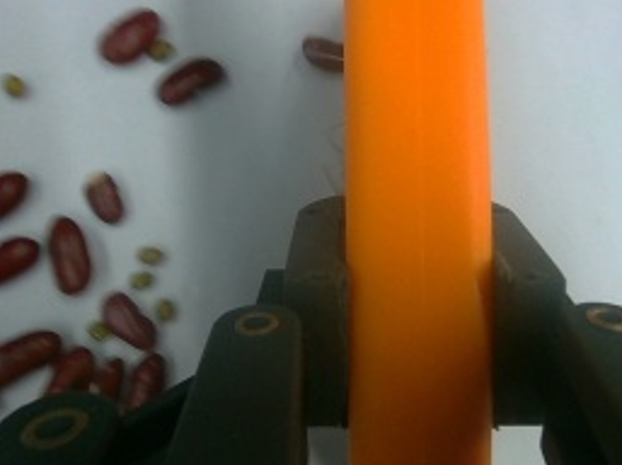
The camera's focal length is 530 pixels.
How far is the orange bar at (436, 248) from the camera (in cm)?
6.7
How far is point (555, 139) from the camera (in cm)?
18.5
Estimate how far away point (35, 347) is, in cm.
11.1
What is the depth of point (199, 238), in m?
0.129
